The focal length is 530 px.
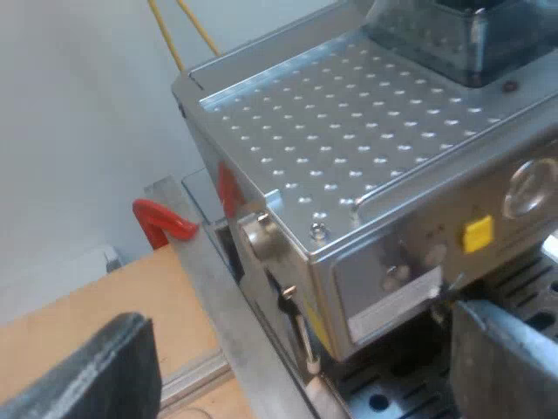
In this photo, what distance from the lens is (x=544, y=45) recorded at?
1.174 ft

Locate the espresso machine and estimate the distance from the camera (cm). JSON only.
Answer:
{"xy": [366, 166], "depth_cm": 31.8}

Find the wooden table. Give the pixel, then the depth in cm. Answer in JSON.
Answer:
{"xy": [105, 305], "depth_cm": 75.6}

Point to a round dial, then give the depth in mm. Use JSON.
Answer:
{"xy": [529, 188], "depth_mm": 329}

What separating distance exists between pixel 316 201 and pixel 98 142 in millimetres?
568

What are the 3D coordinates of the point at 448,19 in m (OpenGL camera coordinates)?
(0.104, 0.130, -0.341)

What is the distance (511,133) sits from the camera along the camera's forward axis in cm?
31.0

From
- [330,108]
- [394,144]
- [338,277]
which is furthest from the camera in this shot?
[330,108]

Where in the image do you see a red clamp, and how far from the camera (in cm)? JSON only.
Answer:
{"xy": [161, 223], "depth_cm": 76.7}

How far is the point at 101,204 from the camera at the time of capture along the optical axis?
2.734ft

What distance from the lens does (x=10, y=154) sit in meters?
0.74

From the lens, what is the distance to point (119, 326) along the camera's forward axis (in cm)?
10.6

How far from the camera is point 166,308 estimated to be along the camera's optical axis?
28.50 inches

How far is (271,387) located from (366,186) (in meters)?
0.31

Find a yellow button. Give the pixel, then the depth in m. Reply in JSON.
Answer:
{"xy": [478, 233], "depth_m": 0.326}

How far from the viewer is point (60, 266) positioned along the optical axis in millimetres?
839

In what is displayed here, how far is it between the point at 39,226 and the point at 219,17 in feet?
1.34

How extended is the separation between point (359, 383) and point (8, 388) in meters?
0.46

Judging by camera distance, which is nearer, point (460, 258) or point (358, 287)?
point (358, 287)

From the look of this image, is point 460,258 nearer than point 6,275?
Yes

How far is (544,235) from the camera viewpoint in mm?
367

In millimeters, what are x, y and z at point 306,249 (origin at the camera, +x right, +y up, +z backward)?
(11, -15, -292)
